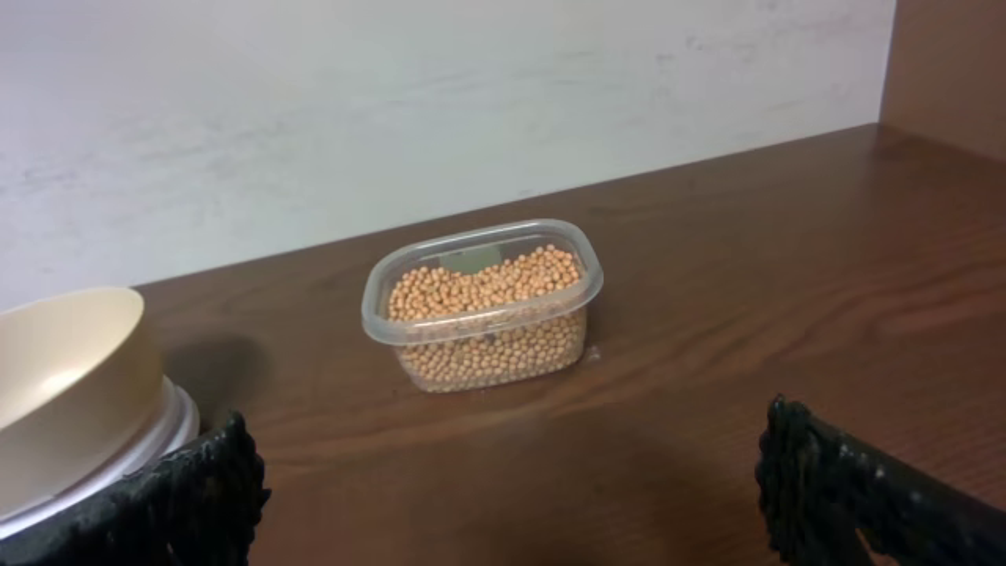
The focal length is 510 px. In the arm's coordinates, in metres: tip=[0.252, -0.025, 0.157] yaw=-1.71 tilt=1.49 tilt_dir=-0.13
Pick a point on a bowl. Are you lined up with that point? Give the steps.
Bowl: at (74, 407)
Spot straight below the gripper: below the image
Error right in the image ≈ -0.238 m
Error up in the image ≈ 0.130 m
Image right, in the arm's axes = (cos(yaw), sin(yaw)) = (cos(-1.71), sin(-1.71)) = (-0.139, -0.990)
Image up, in the arm's axes = (-sin(yaw), cos(yaw)) = (0.990, -0.139)
Move = error right × image right + error up × image up = -0.238 × (-0.139, -0.990) + 0.130 × (0.990, -0.139) = (0.162, 0.218) m
New position = tip + move = (0.252, -0.025) + (0.162, 0.218) = (0.414, 0.193) m
Length of the move = √(0.162² + 0.218²) = 0.272 m
Lined up (within 0.02 m)? 0.272 ≥ 0.02, so no
